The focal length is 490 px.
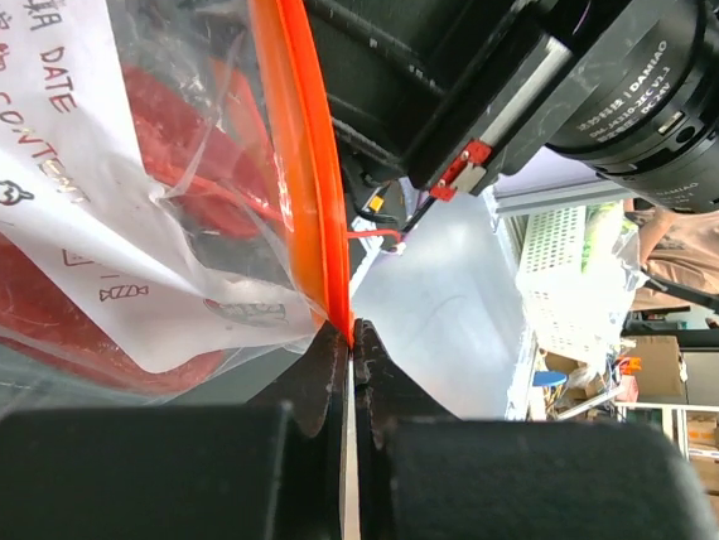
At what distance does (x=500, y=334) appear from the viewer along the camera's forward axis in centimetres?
73.2

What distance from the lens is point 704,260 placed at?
143.0 cm

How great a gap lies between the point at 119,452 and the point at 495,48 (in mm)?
122

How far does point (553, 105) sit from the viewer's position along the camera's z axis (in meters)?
0.124

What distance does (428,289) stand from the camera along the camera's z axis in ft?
1.810

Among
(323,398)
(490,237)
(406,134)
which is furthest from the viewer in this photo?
(490,237)

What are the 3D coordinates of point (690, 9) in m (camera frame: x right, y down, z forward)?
(0.093, -0.073, 0.136)

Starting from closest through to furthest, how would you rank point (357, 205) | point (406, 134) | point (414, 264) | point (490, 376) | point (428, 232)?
point (406, 134)
point (357, 205)
point (414, 264)
point (428, 232)
point (490, 376)

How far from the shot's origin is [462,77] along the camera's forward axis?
126 mm

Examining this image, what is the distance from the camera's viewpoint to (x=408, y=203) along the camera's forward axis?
20.82 inches

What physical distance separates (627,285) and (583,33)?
983mm

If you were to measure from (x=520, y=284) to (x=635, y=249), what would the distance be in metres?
0.324

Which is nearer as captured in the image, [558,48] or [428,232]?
[558,48]

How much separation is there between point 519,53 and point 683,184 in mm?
98

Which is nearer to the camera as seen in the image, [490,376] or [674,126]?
[674,126]

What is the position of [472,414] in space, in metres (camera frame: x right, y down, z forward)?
(0.142, 0.182, 0.619)

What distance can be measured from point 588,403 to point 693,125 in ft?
13.874

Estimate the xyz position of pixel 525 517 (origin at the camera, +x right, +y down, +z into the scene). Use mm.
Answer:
(10, 16, 31)

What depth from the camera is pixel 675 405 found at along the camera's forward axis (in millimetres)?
3944

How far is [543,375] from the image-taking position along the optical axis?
7.684 ft

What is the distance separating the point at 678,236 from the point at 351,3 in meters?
1.623

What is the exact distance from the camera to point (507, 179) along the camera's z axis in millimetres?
760

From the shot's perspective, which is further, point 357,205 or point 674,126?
point 357,205
